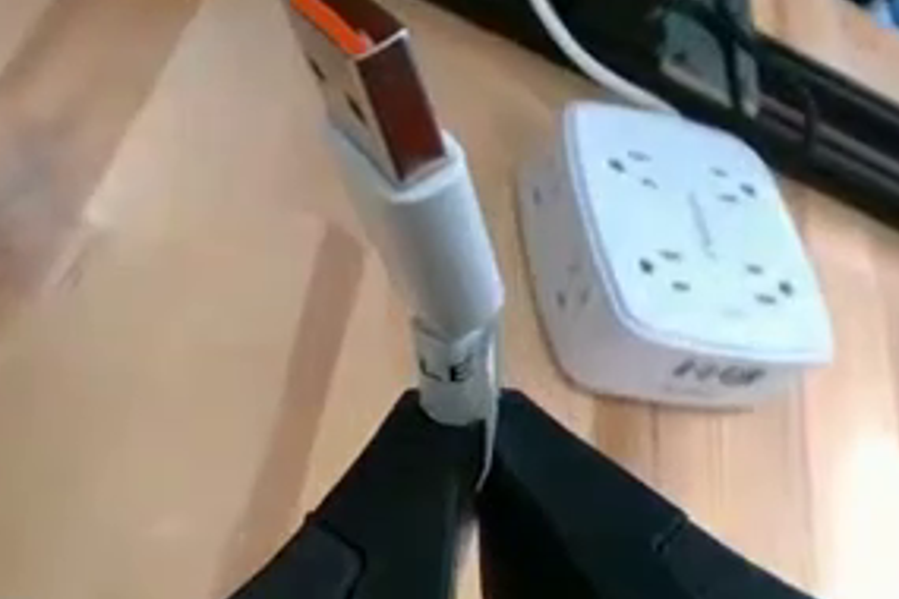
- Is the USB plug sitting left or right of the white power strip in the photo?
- left
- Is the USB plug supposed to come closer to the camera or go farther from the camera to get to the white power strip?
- farther
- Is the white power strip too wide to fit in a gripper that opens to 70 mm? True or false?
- true
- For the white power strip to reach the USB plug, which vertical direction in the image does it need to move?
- up
